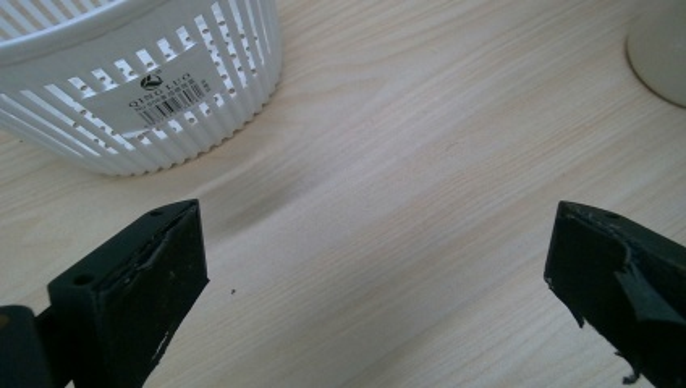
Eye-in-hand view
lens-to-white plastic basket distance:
12.9 centimetres
